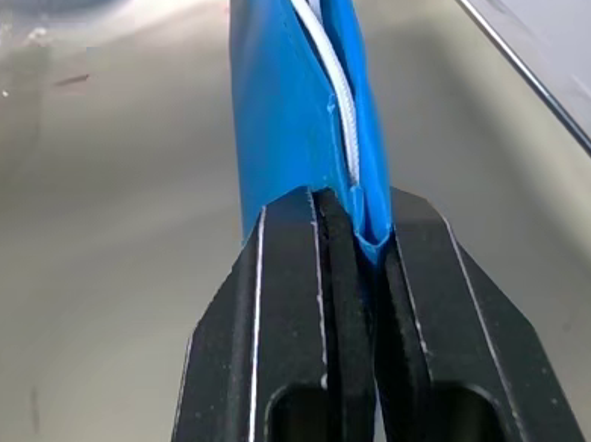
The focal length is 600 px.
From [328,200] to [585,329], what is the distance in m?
0.097

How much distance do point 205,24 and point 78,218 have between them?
123 millimetres

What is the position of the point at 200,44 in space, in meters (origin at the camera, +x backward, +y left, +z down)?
(-0.272, 0.045, -0.084)

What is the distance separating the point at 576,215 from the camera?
0.170 meters

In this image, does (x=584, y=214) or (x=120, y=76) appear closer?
(x=584, y=214)

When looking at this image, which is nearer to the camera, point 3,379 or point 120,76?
point 3,379

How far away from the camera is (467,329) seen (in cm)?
6.5

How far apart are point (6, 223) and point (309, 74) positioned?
0.160 meters

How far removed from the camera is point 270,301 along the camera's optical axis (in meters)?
0.066

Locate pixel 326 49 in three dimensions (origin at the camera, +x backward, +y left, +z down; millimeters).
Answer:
(-102, -5, -30)

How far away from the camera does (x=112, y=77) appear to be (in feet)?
0.881

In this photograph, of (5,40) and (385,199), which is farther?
(5,40)

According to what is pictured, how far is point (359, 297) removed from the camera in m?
0.069

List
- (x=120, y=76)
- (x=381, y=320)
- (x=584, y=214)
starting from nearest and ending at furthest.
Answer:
(x=381, y=320)
(x=584, y=214)
(x=120, y=76)

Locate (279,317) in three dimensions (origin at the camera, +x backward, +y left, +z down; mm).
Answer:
(-64, 2, 10)

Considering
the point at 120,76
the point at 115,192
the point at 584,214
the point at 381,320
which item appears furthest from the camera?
the point at 120,76

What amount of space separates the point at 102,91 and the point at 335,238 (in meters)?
0.218

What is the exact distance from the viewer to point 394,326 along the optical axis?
6.6 centimetres

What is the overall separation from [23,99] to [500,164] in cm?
21.3

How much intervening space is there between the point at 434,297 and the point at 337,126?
0.035m

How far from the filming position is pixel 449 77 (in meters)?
0.218

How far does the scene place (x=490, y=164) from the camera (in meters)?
0.188

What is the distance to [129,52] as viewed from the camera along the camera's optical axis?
280mm
